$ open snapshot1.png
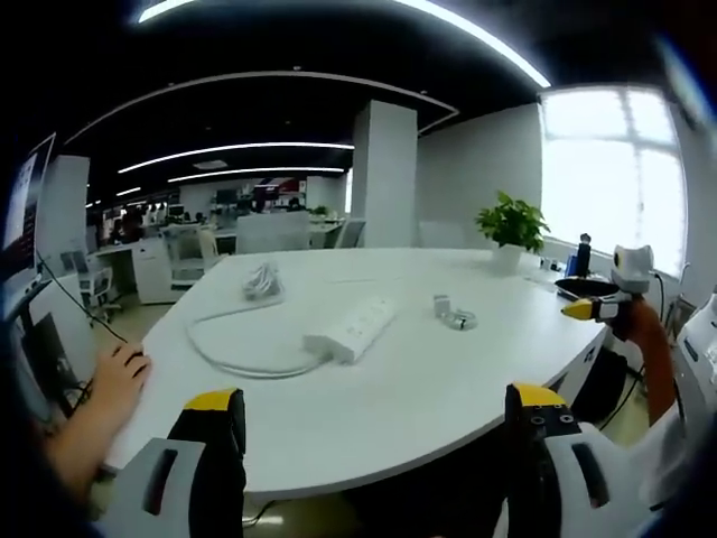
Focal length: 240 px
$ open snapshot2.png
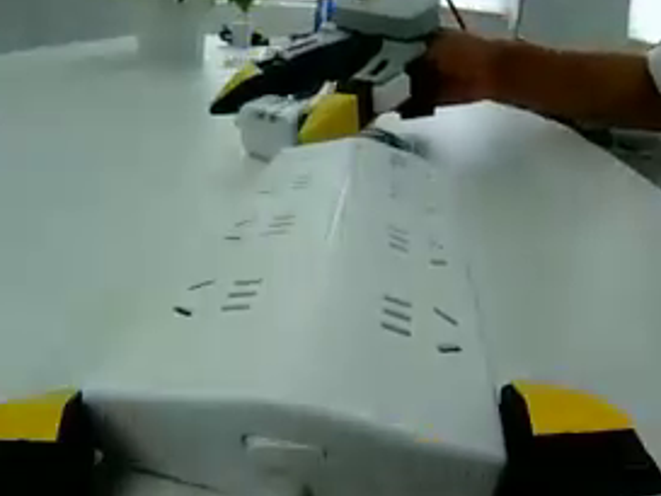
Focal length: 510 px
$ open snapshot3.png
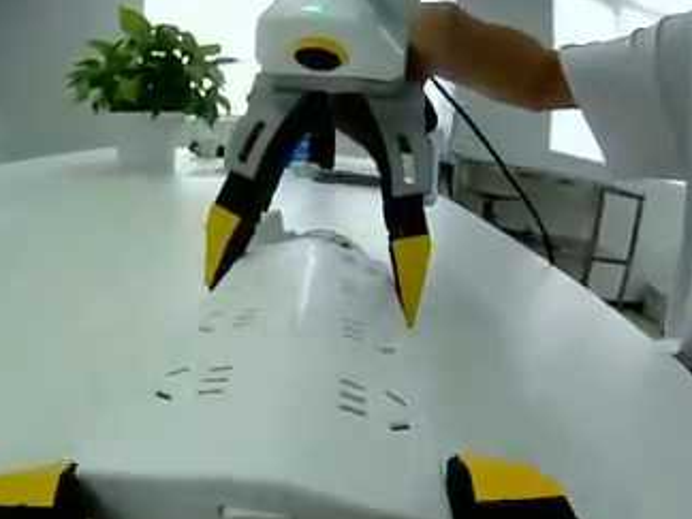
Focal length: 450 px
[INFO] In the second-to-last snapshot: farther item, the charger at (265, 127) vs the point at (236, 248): The charger at (265, 127)
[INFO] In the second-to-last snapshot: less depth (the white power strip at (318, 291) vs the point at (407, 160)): The white power strip at (318, 291)
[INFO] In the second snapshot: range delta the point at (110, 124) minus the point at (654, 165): -1955 mm
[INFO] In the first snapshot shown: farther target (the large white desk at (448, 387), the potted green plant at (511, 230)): The potted green plant
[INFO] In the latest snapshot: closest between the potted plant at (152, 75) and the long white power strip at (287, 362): The long white power strip
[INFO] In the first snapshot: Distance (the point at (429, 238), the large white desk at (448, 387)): 1559 mm
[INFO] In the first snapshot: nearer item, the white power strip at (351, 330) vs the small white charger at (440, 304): The white power strip
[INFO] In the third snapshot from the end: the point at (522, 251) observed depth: 934 mm
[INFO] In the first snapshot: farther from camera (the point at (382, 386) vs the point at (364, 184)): The point at (364, 184)
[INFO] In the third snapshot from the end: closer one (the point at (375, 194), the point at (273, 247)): The point at (273, 247)
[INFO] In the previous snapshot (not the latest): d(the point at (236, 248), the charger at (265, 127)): 184 mm
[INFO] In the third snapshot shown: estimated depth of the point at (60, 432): 125 mm
